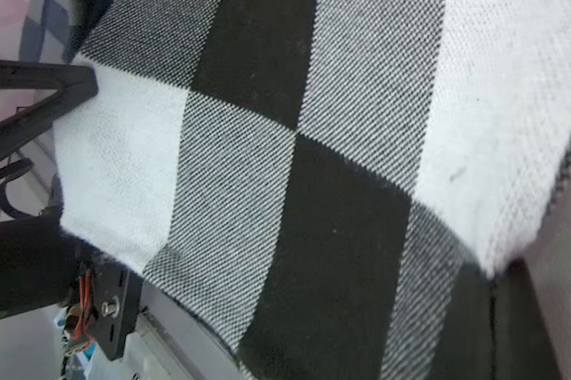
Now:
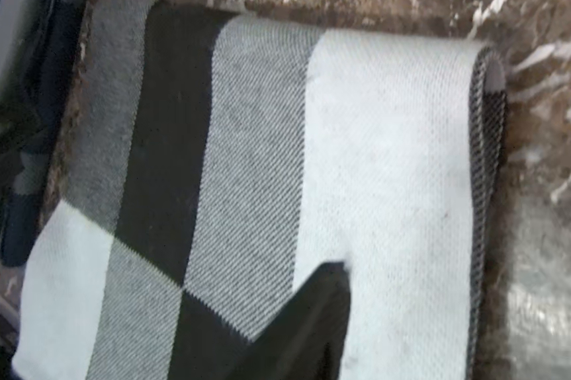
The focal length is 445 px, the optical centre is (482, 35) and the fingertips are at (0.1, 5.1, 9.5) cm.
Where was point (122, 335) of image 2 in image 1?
[214, 187]
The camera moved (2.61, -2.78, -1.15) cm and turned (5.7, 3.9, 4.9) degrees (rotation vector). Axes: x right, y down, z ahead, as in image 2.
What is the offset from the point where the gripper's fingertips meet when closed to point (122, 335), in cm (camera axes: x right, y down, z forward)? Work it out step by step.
Match in image 1: (214, 187)
Lens distortion: small, but non-square pixels can throw off triangulation
Depth ≈ 22.8 cm
Right of the camera ≈ -18.5 cm
Down from the camera ≈ 14.4 cm
Offset = (right, down, depth) - fingertips = (-18.5, 14.4, 22.8) - (0.1, 5.1, 9.5) = (-18.6, 9.3, 13.3) cm
Between the fingers? no
